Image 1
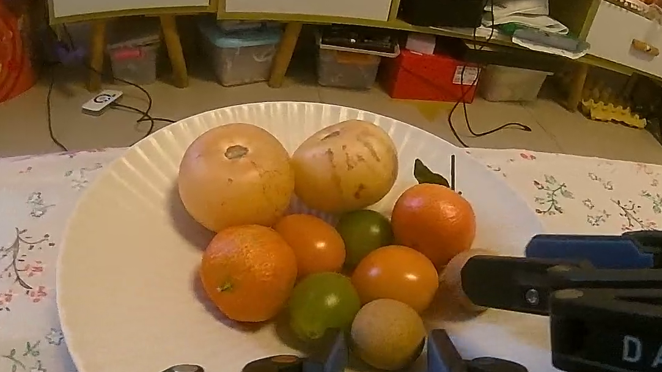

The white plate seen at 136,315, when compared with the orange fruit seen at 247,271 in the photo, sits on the left.
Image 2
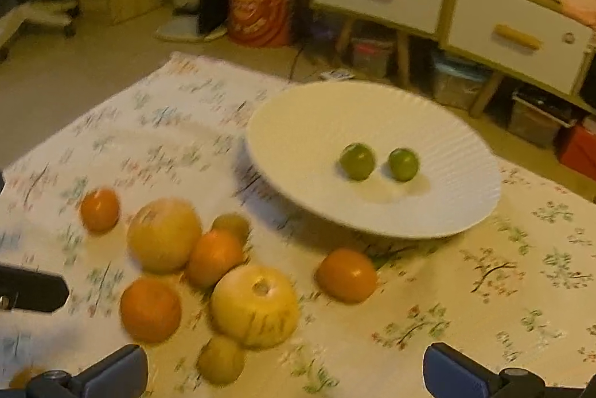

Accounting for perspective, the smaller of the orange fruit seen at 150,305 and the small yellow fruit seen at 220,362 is the small yellow fruit.
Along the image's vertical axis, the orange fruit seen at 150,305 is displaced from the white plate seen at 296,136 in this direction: down.
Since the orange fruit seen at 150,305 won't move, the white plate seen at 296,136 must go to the left in the image to meet it.
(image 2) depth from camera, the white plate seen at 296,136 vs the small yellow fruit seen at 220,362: farther
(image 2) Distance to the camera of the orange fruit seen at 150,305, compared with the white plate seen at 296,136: closer.
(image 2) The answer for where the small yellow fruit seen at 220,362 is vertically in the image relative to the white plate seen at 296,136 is down.
